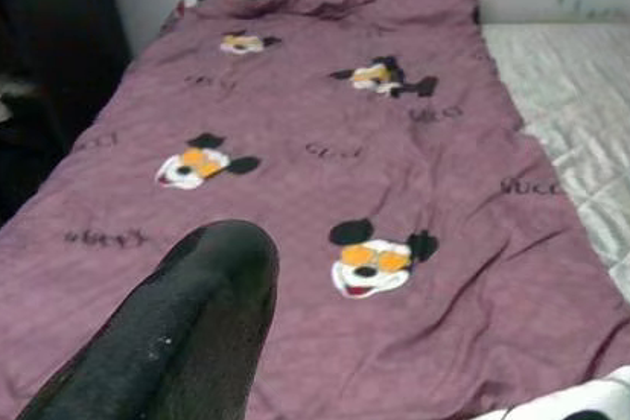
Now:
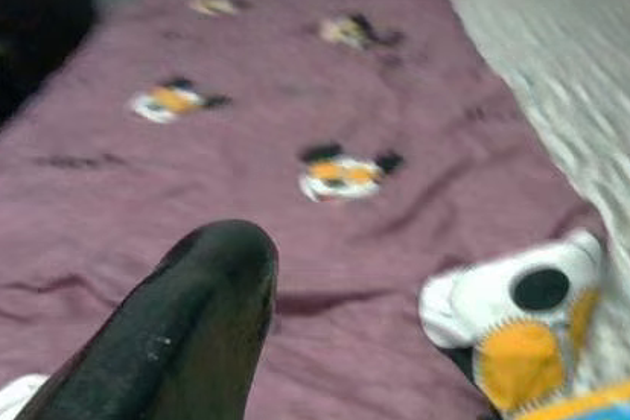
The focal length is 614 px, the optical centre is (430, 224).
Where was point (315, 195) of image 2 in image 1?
[345, 287]
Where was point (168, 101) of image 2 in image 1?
[195, 162]
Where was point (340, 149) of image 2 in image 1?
[371, 228]
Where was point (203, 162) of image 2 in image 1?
hidden
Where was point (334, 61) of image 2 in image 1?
[364, 114]
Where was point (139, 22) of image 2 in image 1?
[168, 64]
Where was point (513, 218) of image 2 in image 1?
[552, 327]
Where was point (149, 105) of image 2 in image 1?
[177, 168]
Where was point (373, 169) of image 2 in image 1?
[405, 254]
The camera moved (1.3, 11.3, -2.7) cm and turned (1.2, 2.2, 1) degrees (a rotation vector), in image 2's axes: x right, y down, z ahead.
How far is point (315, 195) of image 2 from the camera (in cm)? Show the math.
Same point in image 1: (345, 287)
Lens distortion: small
Without the rotation = (345, 287) rotated by (-1.2, -2.2, -1) degrees = (322, 302)
Disparity in y = 302 − 195 = 107 px
Pixels from centre = 302 − 224 = 78 px
Depth = (focal length × move down − pixels from centre × move ahead) ÷ disparity = (614 × 11.3 − 78 × (-2.7)) ÷ 107 = (6938.2 − (-210.6)) ÷ 107 = 7148.8 ÷ 107 = 66.8 cm
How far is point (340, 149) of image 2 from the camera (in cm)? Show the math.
Same point in image 1: (371, 228)
Lens distortion: small
Without the rotation = (371, 228) rotated by (-1.2, -2.2, -1) degrees = (347, 242)
Disparity in y = 242 − 149 = 93 px
Pixels from centre = 242 − 224 = 18 px
Depth = (focal length × move down − pixels from centre × move ahead) ÷ disparity = (614 × 11.3 − 18 × (-2.7)) ÷ 93 = (6938.2 − (-48.6)) ÷ 93 = 6986.8 ÷ 93 = 75.1 cm
